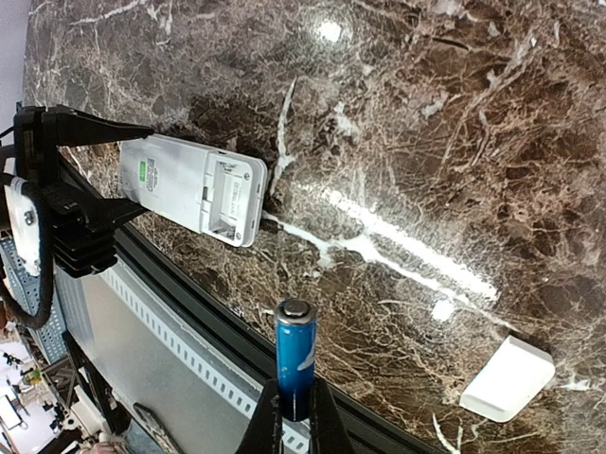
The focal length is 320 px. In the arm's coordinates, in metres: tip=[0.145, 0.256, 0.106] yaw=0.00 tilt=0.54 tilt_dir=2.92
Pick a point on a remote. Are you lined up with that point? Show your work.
Remote: at (189, 184)
Going straight down, the gripper lands at: (295, 391)
Gap right in the image: about -0.123 m
Gap up in the image: about 0.040 m
Image right, in the arm's axes = (cos(yaw), sin(yaw)) = (cos(0.00), sin(0.00)) = (1.000, 0.000)
Image up, in the arm's axes = (-sin(yaw), cos(yaw)) = (0.000, 1.000)
Move = gap right * image right + gap up * image up = -0.123 * (1.000, 0.000) + 0.040 * (0.000, 1.000) = (-0.123, 0.040) m
New position = tip + move = (0.145, 0.256) + (-0.123, 0.040) = (0.022, 0.296) m
Distance to move = sqrt((-0.123)^2 + 0.040^2) = 0.129 m
Lined up (within 0.02 m)? 0.129 >= 0.02, so no
